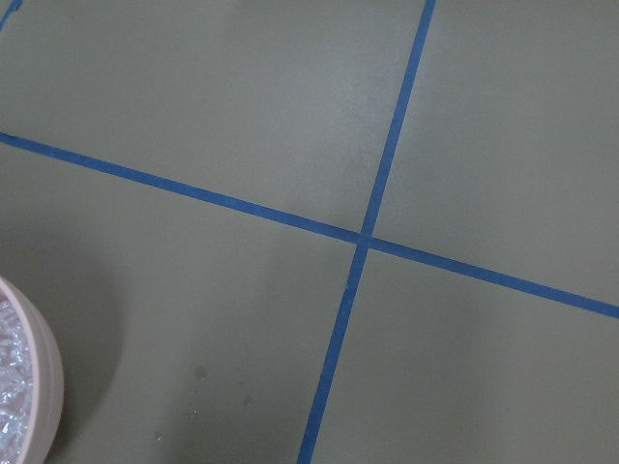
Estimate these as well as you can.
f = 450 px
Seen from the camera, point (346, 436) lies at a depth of 33.8cm.
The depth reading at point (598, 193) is 40.0cm.
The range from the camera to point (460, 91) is 42.9cm.
